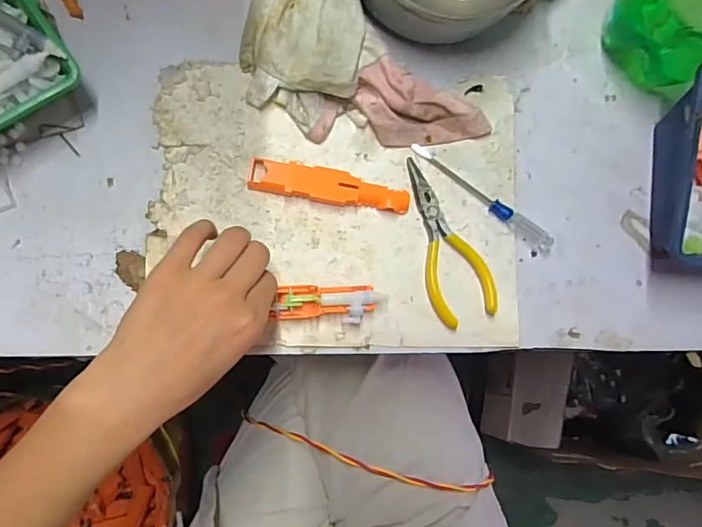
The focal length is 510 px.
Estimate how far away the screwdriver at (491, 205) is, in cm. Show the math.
Opposite edges: (416, 145), (549, 251)
Physical span across the line of sight: about 13.0 cm
Span in pixels = sqrt((549 - 416)^2 + (251 - 145)^2) = 170 px
Distance = focal length * physical span / span in pixels = 510 * 13.0 / 170 = 39.0 cm
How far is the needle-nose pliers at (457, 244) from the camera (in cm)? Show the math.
Opposite edges: (408, 158), (493, 315)
Physical span across the line of sight: about 13.4 cm
Span in pixels = sqrt((493 - 408)^2 + (315 - 158)^2) = 179 px
Distance = focal length * physical span / span in pixels = 510 * 13.4 / 179 = 38.2 cm
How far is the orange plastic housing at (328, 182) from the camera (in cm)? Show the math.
Opposite edges: (248, 171), (410, 201)
Physical span across the line of sight: about 12.1 cm
Span in pixels = sqrt((410 - 248)^2 + (201 - 171)^2) = 165 px
Distance = focal length * physical span / span in pixels = 510 * 12.1 / 165 = 37.4 cm
